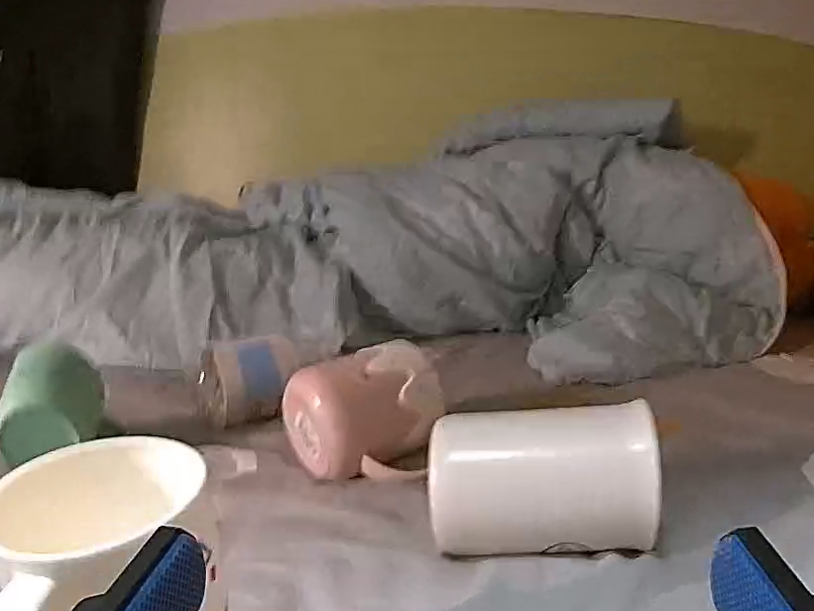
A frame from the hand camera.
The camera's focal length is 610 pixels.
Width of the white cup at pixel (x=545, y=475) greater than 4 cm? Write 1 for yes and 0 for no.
1
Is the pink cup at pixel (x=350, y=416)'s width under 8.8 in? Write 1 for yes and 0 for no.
1
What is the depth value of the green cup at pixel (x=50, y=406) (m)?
0.358
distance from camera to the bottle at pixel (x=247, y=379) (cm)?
50.9
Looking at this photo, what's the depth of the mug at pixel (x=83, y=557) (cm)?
12.5
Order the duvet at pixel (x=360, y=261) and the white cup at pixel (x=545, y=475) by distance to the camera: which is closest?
white cup
